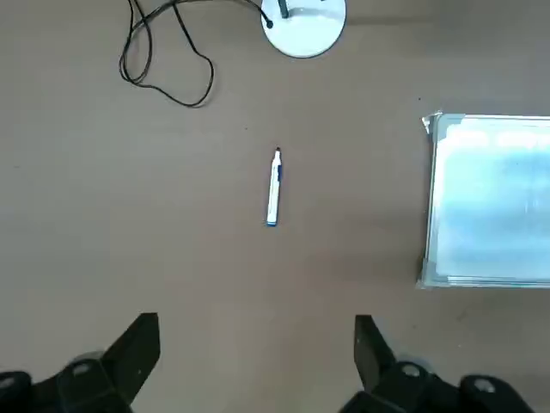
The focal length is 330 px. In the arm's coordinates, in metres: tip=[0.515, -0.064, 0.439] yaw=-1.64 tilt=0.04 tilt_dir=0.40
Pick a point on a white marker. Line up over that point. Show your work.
White marker: pixel (276, 165)
Spot straight below the gripper: (280, 216)
Gap right in the image ~ -0.006 m
Gap up in the image ~ 0.090 m
Image right, in the arm's axes = (cos(yaw), sin(yaw)) = (cos(-1.64), sin(-1.64)) = (-0.069, -0.998)
Image up, in the arm's axes = (-sin(yaw), cos(yaw)) = (0.998, -0.069)
Move = gap right * image right + gap up * image up = -0.006 * (-0.069, -0.998) + 0.090 * (0.998, -0.069) = (0.090, 0.000) m
New position = tip + move = (0.515, -0.064) + (0.090, 0.000) = (0.605, -0.064) m
Length of the move = sqrt(0.090**2 + 0.000**2) = 0.090 m
Lined up before moving (within 0.02 m)? 0.090 >= 0.02, so no
